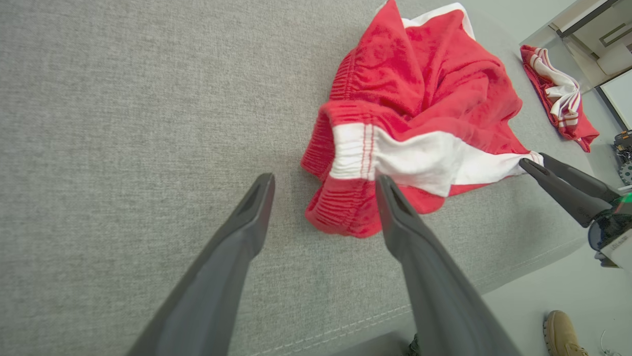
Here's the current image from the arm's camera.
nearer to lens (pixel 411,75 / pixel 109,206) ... pixel 109,206
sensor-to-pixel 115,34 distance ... 13.3 cm
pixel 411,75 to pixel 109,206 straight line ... 18.9 cm
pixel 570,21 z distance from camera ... 278.1 cm
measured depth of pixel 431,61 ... 20.3 cm
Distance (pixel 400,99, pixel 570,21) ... 447.2 cm
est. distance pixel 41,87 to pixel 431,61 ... 25.4 cm
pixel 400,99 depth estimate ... 15.5 cm
